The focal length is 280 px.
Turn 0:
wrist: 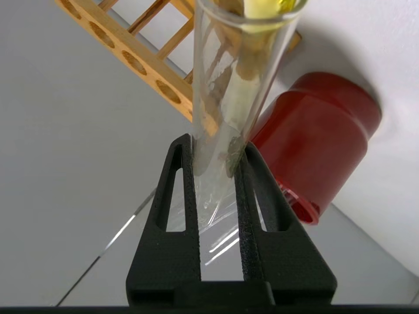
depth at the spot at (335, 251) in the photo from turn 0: 0.438 metres
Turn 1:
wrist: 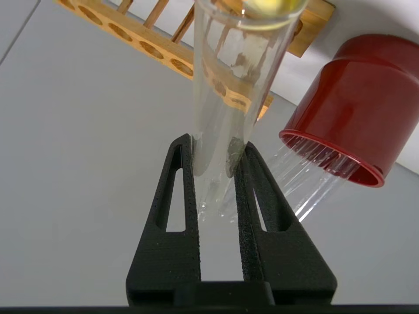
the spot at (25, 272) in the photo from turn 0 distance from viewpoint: 0.357 metres
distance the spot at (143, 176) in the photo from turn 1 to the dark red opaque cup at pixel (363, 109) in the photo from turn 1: 0.313 metres
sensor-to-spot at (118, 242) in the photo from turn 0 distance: 0.382 metres
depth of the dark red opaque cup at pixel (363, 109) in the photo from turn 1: 0.189 metres
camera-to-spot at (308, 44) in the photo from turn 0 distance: 0.196 metres
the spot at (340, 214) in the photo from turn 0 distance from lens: 0.440 metres
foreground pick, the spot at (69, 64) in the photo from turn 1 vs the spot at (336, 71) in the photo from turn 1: the spot at (336, 71) in the photo from turn 1
